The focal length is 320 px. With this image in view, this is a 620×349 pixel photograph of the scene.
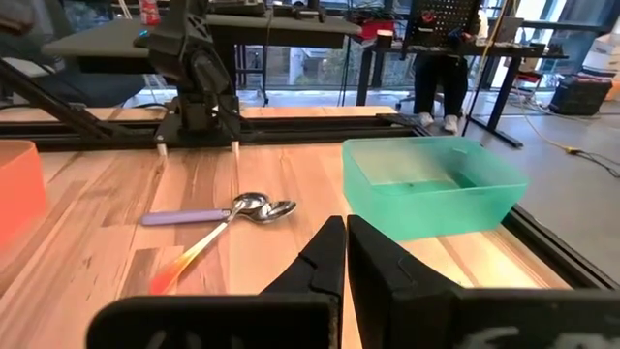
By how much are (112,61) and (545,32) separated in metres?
4.821

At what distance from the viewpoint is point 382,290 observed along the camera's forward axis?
6.4 centimetres

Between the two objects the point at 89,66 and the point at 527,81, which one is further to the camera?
the point at 527,81

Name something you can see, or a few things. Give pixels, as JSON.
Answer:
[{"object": "green bin", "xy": [435, 184]}]

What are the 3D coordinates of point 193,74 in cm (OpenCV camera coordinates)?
(-16.9, -13.8, 43.1)

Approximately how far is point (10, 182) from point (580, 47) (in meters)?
5.520

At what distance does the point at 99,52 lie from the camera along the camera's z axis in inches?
29.08

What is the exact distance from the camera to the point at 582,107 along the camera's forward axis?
11.503 ft

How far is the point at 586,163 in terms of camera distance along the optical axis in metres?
2.544

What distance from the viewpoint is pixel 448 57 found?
8.996 feet

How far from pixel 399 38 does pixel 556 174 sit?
155.5 centimetres

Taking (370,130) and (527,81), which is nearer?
(370,130)

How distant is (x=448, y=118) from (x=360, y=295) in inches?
124.29

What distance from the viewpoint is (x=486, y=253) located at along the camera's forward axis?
333mm

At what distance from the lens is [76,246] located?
11.83 inches

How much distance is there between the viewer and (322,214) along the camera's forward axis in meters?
0.371

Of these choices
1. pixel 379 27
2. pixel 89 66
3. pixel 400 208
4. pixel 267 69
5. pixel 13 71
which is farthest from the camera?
pixel 267 69

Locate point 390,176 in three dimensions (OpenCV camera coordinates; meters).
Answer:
(0.104, 0.003, 0.439)
